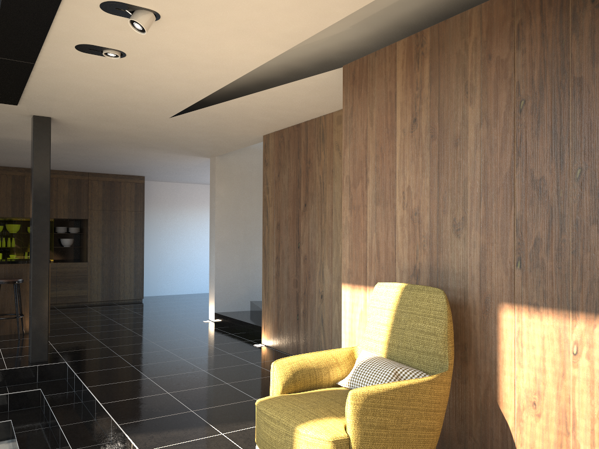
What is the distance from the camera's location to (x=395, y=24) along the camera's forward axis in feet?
13.0

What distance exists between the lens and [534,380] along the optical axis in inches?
103

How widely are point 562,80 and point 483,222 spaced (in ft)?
2.68

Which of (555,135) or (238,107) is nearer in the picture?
(555,135)

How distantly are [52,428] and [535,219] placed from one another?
431cm

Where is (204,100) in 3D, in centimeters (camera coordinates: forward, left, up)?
(622, 114, 157)

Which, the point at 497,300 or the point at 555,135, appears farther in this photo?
the point at 497,300

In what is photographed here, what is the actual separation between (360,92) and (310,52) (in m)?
1.03

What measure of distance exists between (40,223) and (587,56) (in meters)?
5.34

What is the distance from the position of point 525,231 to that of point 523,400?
87 centimetres

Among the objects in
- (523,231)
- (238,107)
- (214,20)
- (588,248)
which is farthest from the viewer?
(238,107)

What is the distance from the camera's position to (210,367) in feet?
17.9

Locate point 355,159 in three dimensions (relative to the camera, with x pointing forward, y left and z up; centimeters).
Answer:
(384, -41, 54)

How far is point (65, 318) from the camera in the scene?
28.7 feet

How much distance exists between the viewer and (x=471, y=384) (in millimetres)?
2945

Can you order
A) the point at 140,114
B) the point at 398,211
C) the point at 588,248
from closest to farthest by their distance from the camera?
the point at 588,248
the point at 398,211
the point at 140,114

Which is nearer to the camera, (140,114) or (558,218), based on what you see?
(558,218)

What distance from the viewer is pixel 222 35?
11.1 feet

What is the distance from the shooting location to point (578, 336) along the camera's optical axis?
8.01ft

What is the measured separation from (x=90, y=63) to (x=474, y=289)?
321 cm

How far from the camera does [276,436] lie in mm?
2516

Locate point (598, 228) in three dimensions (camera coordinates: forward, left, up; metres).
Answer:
(2.37, -1.36, 0.02)

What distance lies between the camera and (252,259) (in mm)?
8694
